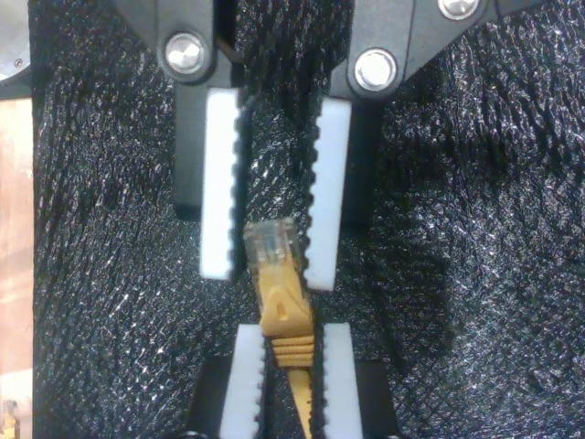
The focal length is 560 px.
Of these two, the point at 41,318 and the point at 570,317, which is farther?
the point at 41,318

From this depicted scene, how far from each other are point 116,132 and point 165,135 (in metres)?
0.037

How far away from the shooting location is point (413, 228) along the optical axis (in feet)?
1.165

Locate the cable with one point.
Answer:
(279, 302)

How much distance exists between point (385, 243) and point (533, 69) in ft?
0.464

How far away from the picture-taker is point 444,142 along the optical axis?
0.355 m

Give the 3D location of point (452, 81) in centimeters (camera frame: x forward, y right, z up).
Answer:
(35.5, 9.8, 8.6)

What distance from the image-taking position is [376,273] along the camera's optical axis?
1.172ft

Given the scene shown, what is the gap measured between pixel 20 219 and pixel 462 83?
355 millimetres

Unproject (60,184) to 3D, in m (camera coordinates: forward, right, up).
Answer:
(0.403, -0.171, 0.024)

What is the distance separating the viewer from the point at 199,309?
37.6 cm

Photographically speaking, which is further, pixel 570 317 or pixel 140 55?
pixel 140 55

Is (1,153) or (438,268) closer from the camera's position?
(438,268)

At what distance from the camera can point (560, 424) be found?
329 mm

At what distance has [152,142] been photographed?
390mm

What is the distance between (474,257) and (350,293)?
0.264 ft

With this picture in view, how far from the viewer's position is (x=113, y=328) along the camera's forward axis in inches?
15.25

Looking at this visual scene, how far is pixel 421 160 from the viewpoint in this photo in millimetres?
357
